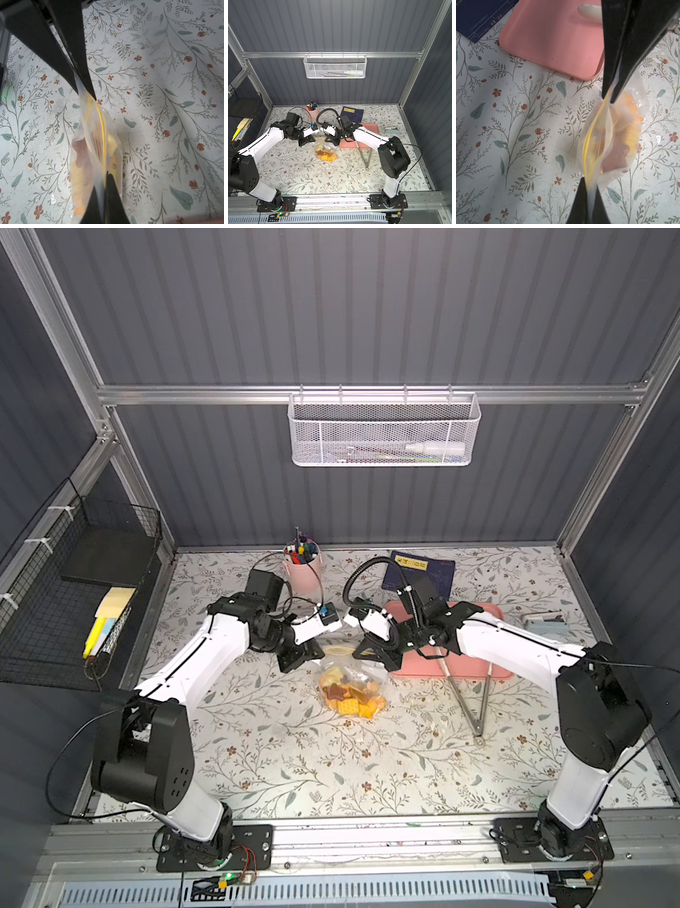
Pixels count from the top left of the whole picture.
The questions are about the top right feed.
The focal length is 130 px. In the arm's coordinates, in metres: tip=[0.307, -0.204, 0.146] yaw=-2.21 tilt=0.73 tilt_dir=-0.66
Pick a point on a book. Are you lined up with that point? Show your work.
Book: at (471, 19)
Going straight down, the gripper lands at: (585, 163)
Error right in the image ≈ -0.241 m
Error up in the image ≈ 0.271 m
Image right, in the arm's axes = (cos(yaw), sin(yaw)) = (cos(-2.21), sin(-2.21)) = (-0.597, -0.803)
Image up, in the arm's axes = (-sin(yaw), cos(yaw)) = (0.803, -0.597)
Move = error right · image right + error up · image up = -0.241 · (-0.597, -0.803) + 0.271 · (0.803, -0.597) = (0.361, 0.032) m
New position = tip + move = (0.307, -0.204) + (0.361, 0.032) = (0.668, -0.172) m
Length of the move = √(0.361² + 0.032²) = 0.362 m
Lined up (within 0.02 m)? 0.362 ≥ 0.02, so no
